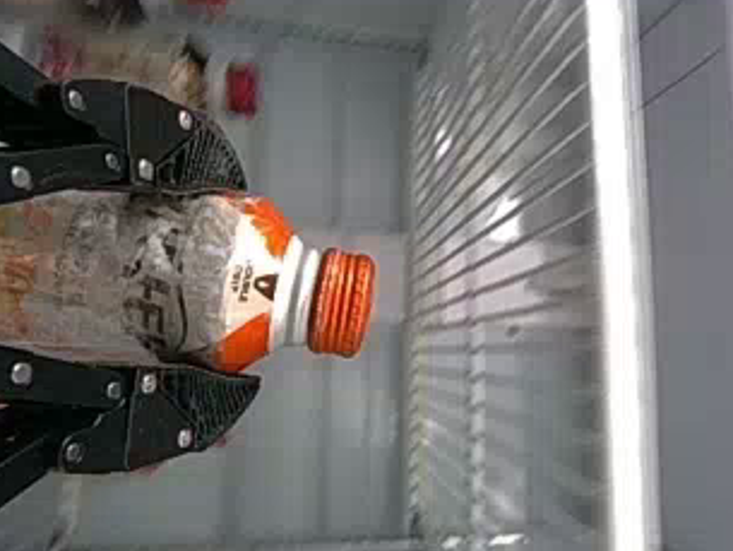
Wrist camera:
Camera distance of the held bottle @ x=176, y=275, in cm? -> Approx. 16.7 centimetres.
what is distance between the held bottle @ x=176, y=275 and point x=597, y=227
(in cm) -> Approx. 13.6 centimetres.
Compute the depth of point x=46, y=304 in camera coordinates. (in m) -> Approx. 0.173 metres.
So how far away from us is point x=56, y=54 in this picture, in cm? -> Approx. 33.3 centimetres.
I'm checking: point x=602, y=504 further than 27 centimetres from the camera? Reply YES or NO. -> NO.
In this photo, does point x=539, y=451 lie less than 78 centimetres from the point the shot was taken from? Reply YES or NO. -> YES.
